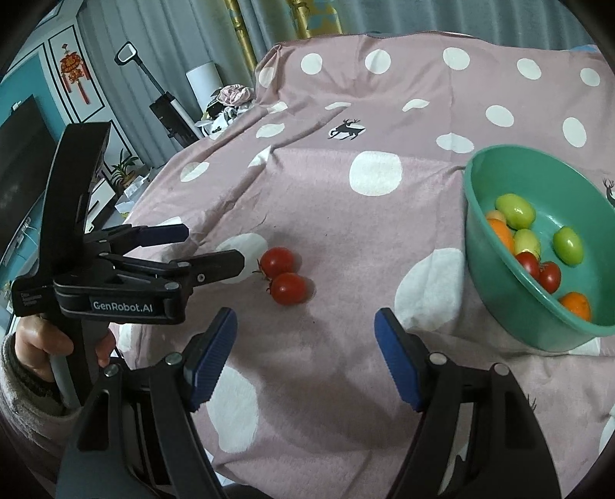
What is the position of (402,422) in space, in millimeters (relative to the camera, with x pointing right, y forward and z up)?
(50, 94, -91)

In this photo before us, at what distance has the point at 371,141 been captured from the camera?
0.35m

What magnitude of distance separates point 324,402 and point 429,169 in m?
0.26

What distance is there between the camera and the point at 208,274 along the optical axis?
0.13 metres

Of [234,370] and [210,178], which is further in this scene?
[210,178]

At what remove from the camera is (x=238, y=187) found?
0.996 feet

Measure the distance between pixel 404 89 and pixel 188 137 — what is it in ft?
4.25

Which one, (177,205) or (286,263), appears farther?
(177,205)

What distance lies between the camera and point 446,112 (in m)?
0.36

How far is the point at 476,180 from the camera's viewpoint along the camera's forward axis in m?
0.17

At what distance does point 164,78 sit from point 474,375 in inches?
74.69

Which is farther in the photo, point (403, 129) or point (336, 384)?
point (403, 129)

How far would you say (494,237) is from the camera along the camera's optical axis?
0.10m

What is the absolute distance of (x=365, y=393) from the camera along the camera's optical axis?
0.12m

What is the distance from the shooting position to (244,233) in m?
0.28

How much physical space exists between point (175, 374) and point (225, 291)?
16.5 centimetres

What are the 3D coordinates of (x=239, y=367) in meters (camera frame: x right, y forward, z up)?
(-0.046, 0.136, -0.077)

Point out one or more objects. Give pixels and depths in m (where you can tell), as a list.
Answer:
- television [19, 165]
- green bowl [496, 276]: 0.115 m
- tomatoes [285, 277]: 0.191 m
